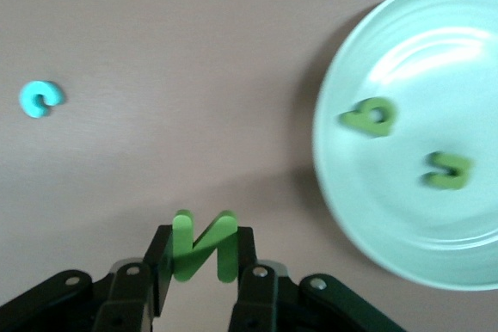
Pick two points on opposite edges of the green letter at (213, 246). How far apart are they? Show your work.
Physical size: about 2.8 cm
Edges: (173, 246), (236, 246)
Apparent size = 236 - 173 = 63 px
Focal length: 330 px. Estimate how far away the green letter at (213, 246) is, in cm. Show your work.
Depth = focal length * physical size / apparent size = 330 * 2.8 / 63 = 14.7 cm
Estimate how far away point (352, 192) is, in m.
0.220
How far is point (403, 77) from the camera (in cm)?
22.2
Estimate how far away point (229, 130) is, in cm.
23.1
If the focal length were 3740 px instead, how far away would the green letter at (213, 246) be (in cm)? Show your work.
Depth = focal length * physical size / apparent size = 3740 * 2.8 / 63 = 166.2 cm
